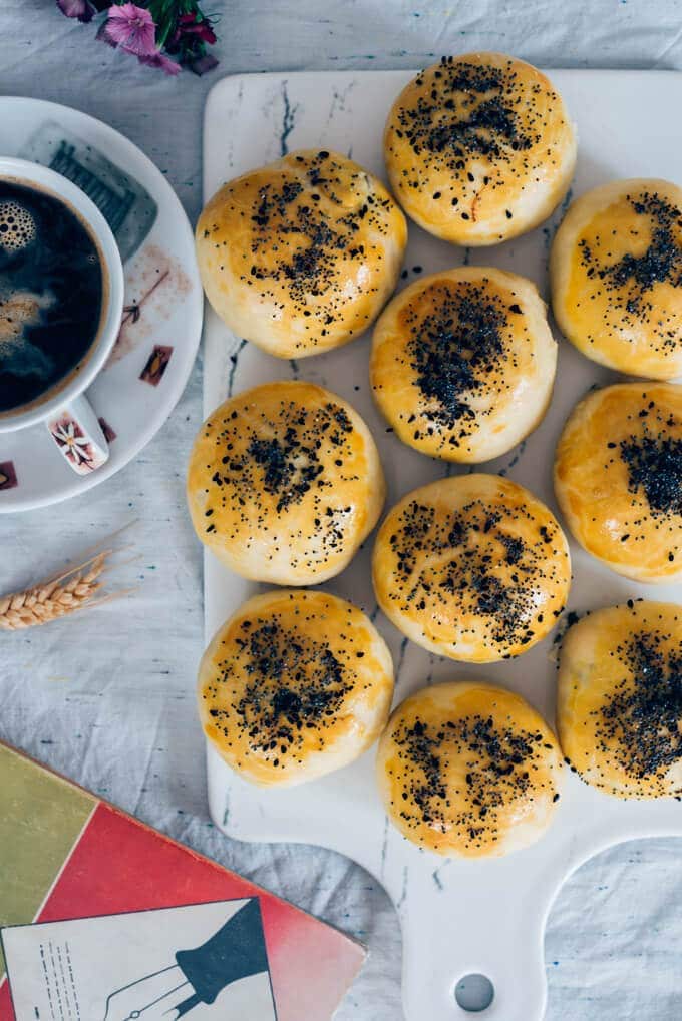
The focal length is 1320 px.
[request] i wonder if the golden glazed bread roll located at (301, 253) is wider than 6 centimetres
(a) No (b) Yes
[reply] (b) Yes
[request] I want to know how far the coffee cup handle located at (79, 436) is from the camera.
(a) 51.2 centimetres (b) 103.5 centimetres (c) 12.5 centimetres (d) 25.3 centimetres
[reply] (a) 51.2 centimetres
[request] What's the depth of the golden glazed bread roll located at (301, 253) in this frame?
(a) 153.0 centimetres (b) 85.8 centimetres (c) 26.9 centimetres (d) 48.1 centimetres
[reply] (d) 48.1 centimetres
